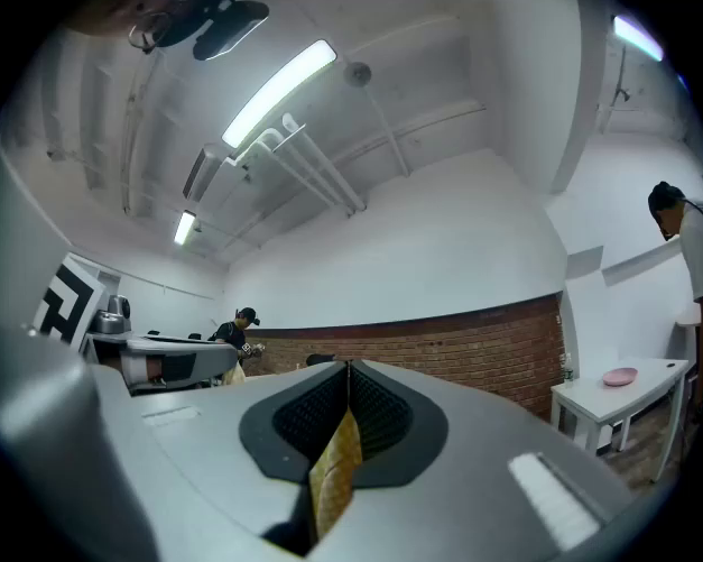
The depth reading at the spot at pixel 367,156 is 1.64 metres.
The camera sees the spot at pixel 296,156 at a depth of 1.31 metres.
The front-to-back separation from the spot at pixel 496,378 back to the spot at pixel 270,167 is 0.75 metres.
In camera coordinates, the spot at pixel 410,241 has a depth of 1.57 metres.
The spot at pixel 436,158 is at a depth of 1.60 metres.
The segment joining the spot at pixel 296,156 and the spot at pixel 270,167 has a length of 0.70 metres.
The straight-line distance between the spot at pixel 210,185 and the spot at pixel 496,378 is 3.30 metres.
